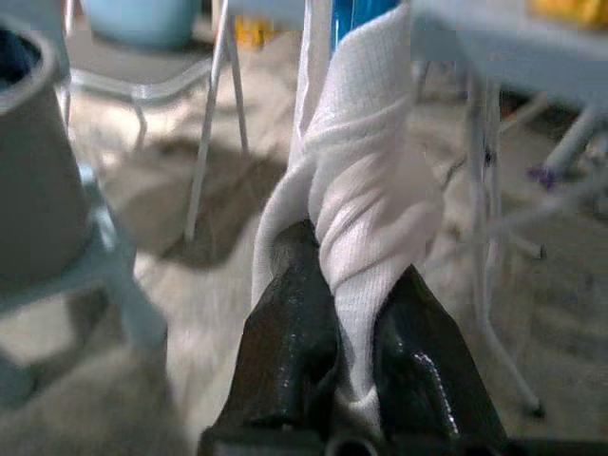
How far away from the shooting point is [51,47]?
0.509 meters

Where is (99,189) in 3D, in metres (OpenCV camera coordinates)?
(-0.413, -0.070, 0.779)

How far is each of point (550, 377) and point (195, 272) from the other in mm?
870

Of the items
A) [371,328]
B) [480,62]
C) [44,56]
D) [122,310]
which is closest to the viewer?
[371,328]

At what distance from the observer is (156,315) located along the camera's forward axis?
84.8 cm

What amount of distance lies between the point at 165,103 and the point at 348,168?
0.843 metres

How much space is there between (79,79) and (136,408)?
66.6cm

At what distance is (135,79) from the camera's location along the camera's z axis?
79.9cm

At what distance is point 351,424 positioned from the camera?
61 mm

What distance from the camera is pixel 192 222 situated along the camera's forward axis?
103.6 cm

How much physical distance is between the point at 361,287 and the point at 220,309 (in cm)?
88.4

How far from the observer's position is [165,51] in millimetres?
896

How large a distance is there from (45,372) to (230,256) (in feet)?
1.495

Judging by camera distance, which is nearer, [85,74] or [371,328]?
[371,328]

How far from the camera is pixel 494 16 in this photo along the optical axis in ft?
1.160

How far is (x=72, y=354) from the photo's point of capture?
2.652 feet

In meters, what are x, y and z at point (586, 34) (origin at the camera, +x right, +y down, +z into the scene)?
(0.243, -0.163, 0.332)

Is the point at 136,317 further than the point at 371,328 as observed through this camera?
Yes

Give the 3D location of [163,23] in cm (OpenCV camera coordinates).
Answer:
(-31.1, -44.8, 85.8)

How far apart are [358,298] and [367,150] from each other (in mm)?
24

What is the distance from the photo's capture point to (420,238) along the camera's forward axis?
63mm

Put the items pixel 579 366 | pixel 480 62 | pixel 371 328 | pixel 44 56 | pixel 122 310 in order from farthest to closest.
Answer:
pixel 579 366, pixel 122 310, pixel 44 56, pixel 480 62, pixel 371 328
